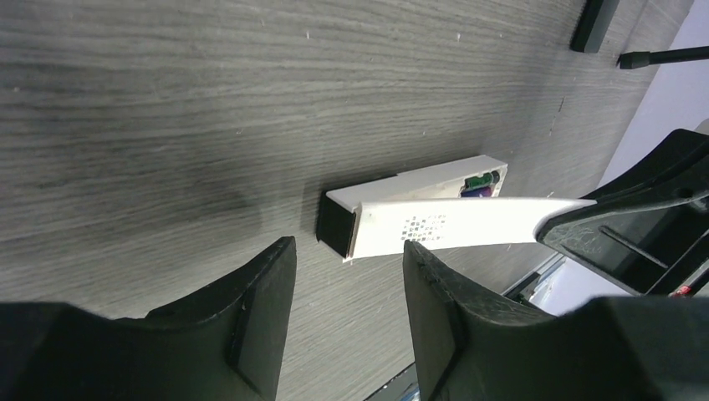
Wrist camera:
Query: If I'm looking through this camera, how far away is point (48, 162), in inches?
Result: About 3.7 in.
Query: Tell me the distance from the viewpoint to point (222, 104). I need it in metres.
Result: Estimated at 0.120 m.
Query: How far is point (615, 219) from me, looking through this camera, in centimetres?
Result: Somewhere near 20.6 cm.
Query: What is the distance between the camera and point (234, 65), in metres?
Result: 0.117 m.
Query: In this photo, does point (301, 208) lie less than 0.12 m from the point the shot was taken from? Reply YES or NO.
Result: NO
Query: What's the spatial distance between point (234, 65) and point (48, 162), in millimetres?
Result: It's about 58 mm.
